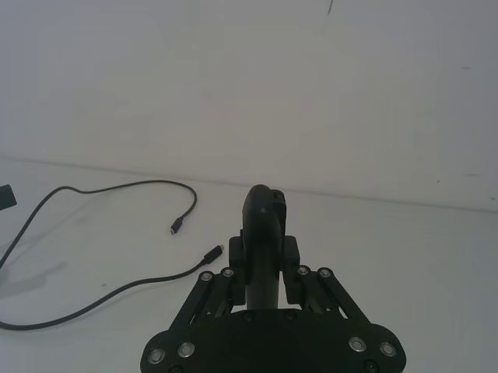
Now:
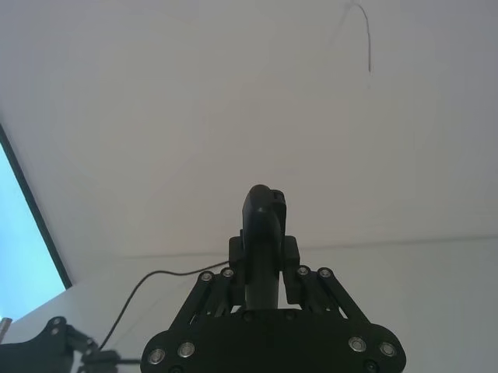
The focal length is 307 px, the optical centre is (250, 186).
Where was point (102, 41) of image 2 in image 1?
out of view
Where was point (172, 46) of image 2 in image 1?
out of view
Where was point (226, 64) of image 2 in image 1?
out of view
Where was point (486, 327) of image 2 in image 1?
[366, 265]
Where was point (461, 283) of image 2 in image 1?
[355, 229]
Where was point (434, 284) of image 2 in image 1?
[334, 227]
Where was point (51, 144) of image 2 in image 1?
out of view
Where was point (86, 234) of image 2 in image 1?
out of view
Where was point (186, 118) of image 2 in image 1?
[116, 0]
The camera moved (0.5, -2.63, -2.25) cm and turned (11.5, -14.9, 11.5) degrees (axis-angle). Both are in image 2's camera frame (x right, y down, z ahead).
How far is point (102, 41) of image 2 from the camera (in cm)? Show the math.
In image 1: out of view, so can't triangulate
Depth by eye ≈ 66.2 cm
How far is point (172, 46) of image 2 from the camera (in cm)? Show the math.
In image 1: out of view, so can't triangulate
Depth by eye ≈ 60.0 cm
